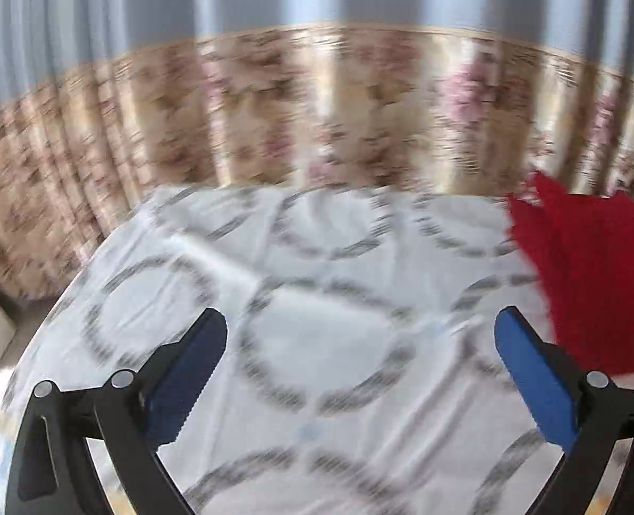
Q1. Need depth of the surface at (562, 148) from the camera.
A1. About 0.470 metres.

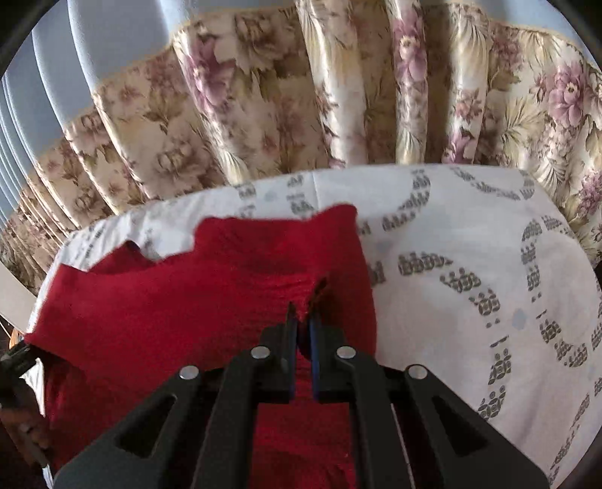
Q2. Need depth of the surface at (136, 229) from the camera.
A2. About 0.287 metres.

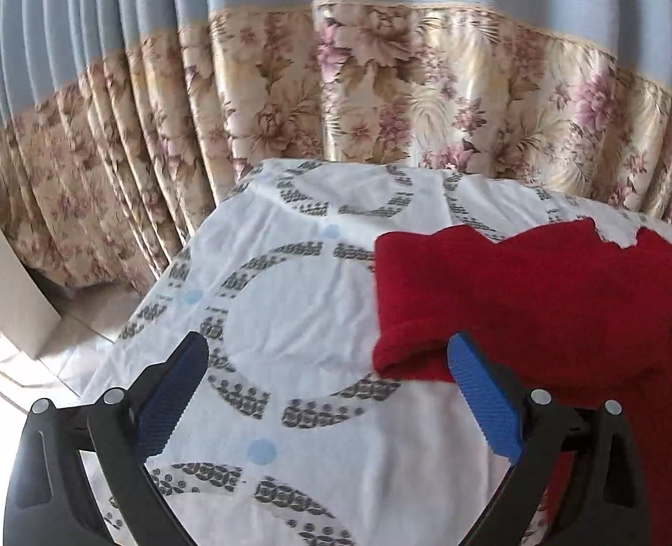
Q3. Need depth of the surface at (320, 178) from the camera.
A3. About 0.376 metres.

